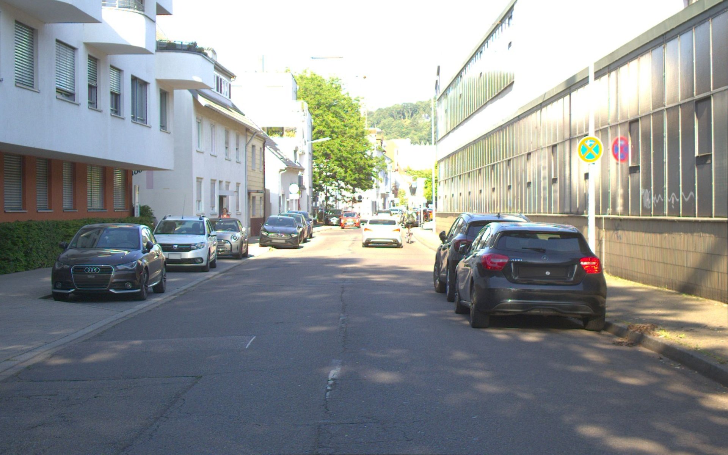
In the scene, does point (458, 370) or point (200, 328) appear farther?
point (200, 328)

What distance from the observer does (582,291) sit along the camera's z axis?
1685 centimetres

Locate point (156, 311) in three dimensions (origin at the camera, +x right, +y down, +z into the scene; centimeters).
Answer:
(-325, 139, 2058)

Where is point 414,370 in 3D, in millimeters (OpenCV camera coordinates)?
(518, 1438, 12766)

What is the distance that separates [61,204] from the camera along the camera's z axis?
39028 millimetres

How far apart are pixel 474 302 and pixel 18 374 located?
8295 mm

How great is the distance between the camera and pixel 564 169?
35.9 m

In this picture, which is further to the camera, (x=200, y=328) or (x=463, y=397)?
(x=200, y=328)

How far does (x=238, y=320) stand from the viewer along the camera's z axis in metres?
18.7

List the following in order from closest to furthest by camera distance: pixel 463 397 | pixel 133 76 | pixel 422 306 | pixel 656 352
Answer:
pixel 463 397
pixel 656 352
pixel 422 306
pixel 133 76

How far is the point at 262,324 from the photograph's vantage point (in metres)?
17.8

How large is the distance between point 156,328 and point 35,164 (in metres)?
20.1

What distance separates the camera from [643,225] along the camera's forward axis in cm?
2508

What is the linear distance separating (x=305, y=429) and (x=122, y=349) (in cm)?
616

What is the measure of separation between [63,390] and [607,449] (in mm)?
5300

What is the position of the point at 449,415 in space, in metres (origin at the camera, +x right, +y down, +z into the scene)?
(0.67, 1.46, 9.94)

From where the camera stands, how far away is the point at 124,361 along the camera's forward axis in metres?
13.6

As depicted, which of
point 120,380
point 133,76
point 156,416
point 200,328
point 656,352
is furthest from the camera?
point 133,76

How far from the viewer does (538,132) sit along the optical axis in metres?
40.9

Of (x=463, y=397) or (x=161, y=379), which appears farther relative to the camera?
(x=161, y=379)

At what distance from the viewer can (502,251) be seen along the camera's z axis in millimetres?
17052

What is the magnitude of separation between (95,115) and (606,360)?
83.3ft

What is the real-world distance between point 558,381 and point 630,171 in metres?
15.3
